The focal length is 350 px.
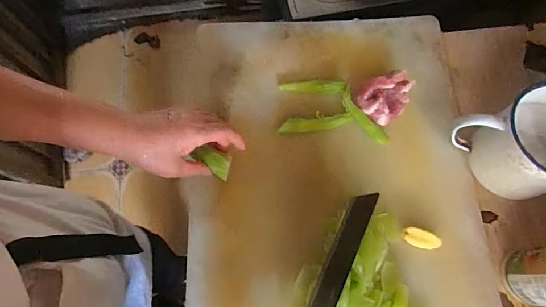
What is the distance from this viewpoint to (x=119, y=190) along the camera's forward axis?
1.194 meters

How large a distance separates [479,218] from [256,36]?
15.66 inches

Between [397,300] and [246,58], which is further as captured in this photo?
[246,58]

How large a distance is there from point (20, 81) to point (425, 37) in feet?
1.685

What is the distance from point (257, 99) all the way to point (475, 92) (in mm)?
315

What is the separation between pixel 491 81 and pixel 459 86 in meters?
0.049

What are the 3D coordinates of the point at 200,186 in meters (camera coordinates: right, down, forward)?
(-0.096, 0.044, 0.468)

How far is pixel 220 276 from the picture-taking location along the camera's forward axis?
0.433 metres

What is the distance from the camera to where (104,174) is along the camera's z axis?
1.208 m

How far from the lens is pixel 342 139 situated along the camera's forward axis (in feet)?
1.582

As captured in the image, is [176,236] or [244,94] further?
[176,236]

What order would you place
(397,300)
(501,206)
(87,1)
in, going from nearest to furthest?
(397,300) → (501,206) → (87,1)

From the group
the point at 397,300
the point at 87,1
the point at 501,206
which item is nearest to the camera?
the point at 397,300

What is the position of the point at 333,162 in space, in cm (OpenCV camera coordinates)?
(8.2, 1.2, 48.1)

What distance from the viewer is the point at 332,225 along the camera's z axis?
0.451m

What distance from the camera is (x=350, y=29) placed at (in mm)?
542

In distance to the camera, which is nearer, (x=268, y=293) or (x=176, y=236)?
(x=268, y=293)

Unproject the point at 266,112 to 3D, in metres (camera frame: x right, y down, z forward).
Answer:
(-0.009, -0.057, 0.493)

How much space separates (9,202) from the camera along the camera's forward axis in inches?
14.65

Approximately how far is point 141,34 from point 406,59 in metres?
1.157

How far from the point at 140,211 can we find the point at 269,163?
33.08 inches

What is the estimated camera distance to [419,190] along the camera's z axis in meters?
0.469

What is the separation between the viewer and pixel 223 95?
0.510 metres
